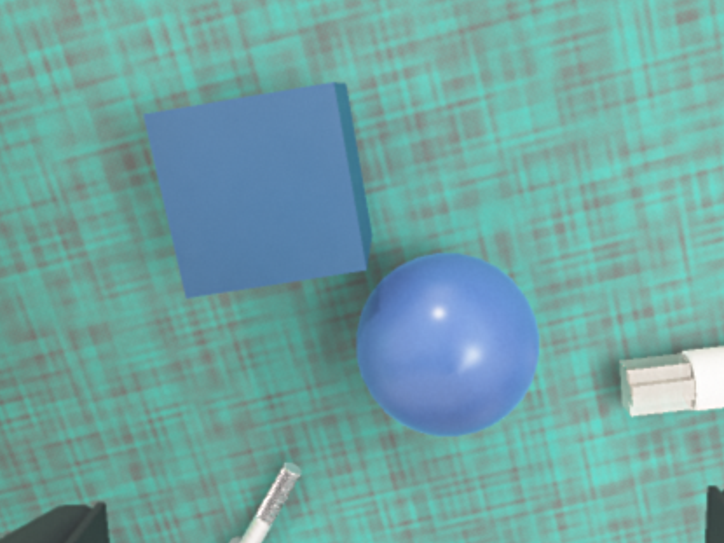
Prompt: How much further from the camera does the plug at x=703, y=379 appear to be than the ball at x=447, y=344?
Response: around 0.027 m

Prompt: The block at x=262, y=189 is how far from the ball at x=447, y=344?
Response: around 0.046 m

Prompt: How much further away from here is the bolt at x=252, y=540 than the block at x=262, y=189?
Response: around 0.050 m

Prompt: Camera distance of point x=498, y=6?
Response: around 0.169 m

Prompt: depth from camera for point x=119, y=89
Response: around 0.177 m

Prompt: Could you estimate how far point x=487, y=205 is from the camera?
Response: around 0.179 m

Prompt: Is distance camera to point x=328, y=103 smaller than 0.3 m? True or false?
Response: true

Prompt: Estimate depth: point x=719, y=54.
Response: around 0.169 m

